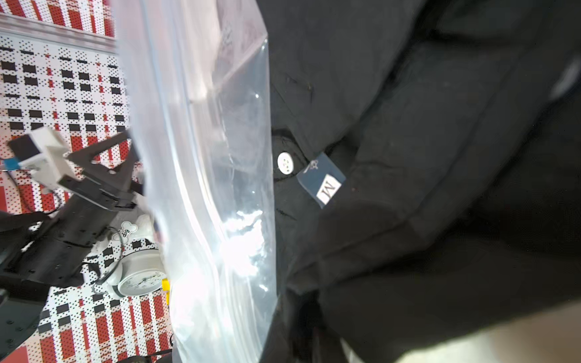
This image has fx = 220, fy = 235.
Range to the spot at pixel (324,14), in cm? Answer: 10.9 centimeters from the camera.
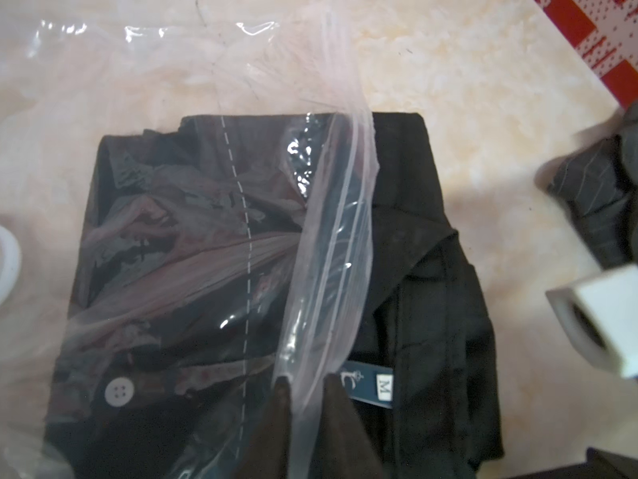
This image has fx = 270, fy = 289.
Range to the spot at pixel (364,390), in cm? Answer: 13.6 centimeters from the camera.
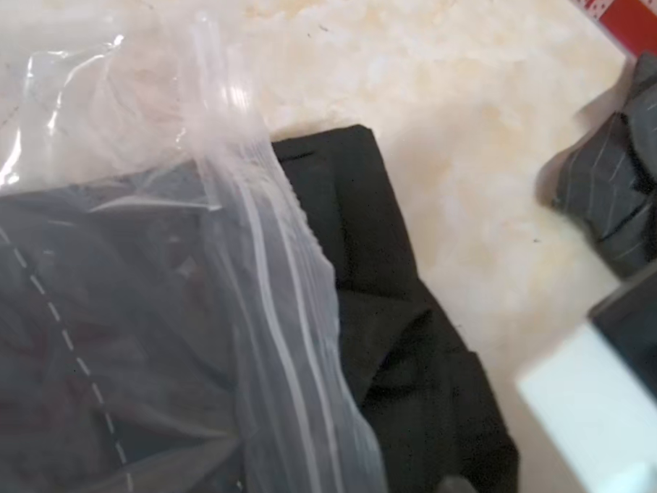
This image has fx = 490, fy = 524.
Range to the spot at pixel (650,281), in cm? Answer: 9.5 centimeters from the camera.
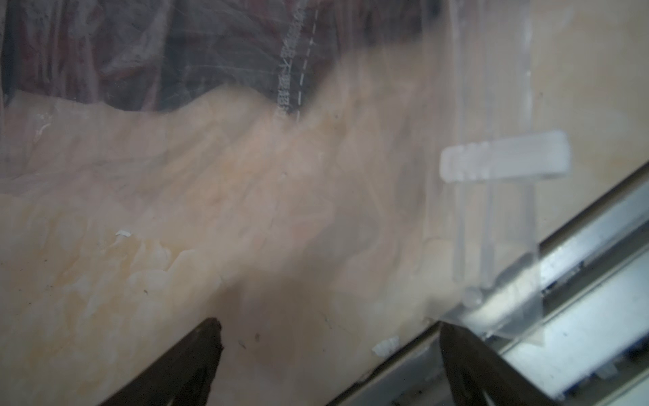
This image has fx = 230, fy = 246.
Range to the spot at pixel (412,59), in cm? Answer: 13.2 centimeters from the camera.
